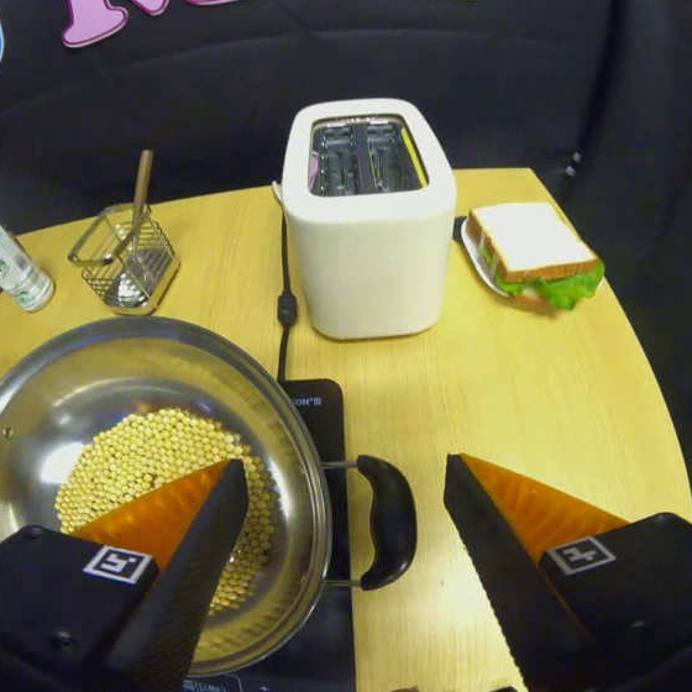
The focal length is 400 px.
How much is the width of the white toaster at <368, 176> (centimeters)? roughly 11.0 centimeters
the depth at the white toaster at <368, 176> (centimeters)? Approximately 28.2 centimeters.
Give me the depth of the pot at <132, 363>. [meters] Close to 0.258 meters.
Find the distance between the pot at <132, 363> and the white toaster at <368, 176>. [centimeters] About 23.5 centimeters, straight-line.
